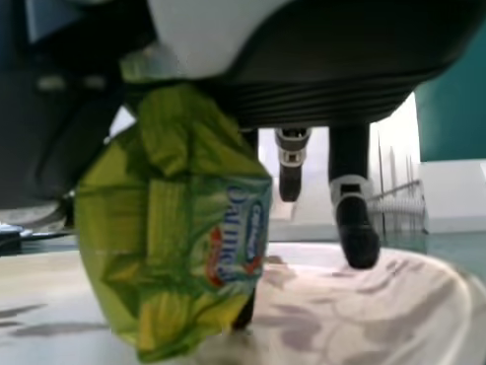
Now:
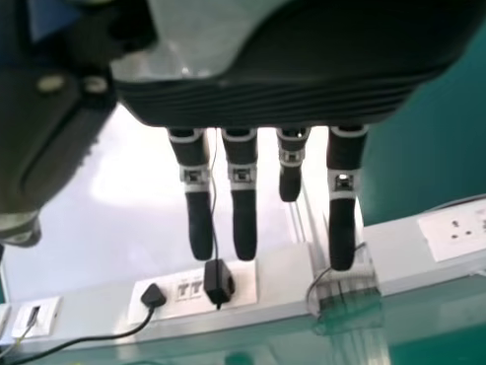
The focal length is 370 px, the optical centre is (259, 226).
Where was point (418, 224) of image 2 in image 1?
[480, 168]
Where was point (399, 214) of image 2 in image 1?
[461, 157]
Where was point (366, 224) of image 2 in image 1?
[424, 160]
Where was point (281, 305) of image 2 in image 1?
[316, 225]
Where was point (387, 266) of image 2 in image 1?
[440, 205]
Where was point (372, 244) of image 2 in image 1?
[426, 181]
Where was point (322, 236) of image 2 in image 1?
[374, 167]
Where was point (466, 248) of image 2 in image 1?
out of view
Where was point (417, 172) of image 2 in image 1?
out of view
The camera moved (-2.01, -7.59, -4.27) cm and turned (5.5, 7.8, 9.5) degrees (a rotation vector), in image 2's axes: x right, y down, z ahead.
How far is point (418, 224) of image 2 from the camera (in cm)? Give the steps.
In image 1: (480, 168)
Lens distortion: too large to triangulate
Depth ≈ 55.1 cm
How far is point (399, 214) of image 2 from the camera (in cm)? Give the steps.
In image 1: (461, 157)
Lens distortion: too large to triangulate
Depth ≈ 59.2 cm
